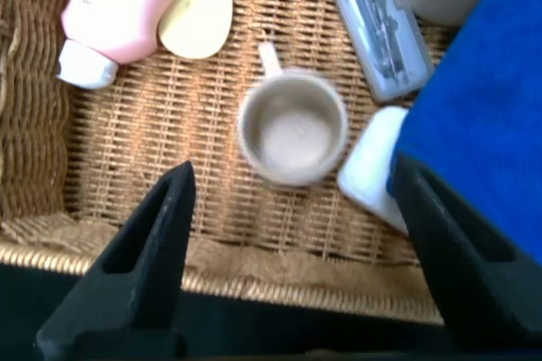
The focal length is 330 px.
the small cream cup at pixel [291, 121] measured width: 6.4 centimetres
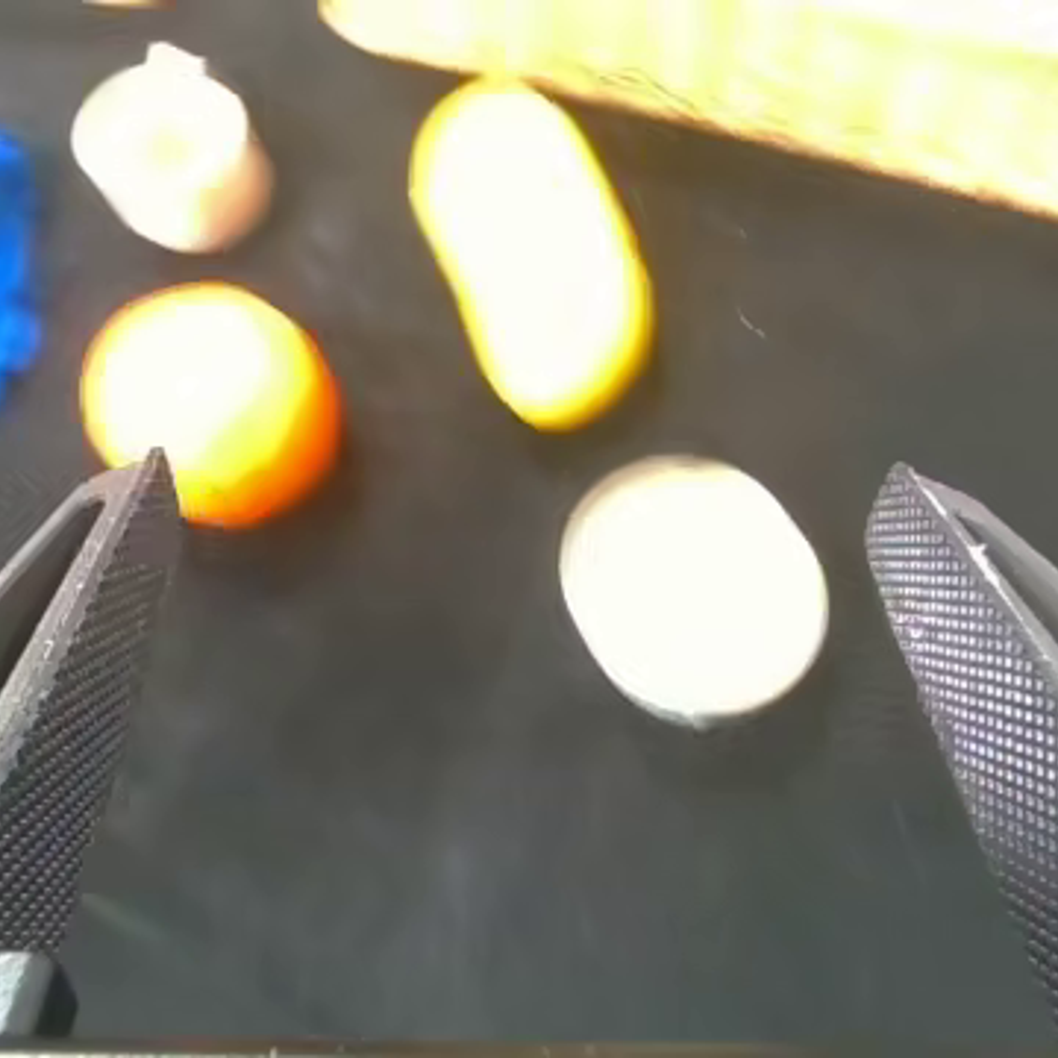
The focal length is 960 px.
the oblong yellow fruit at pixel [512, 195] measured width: 5.7 centimetres
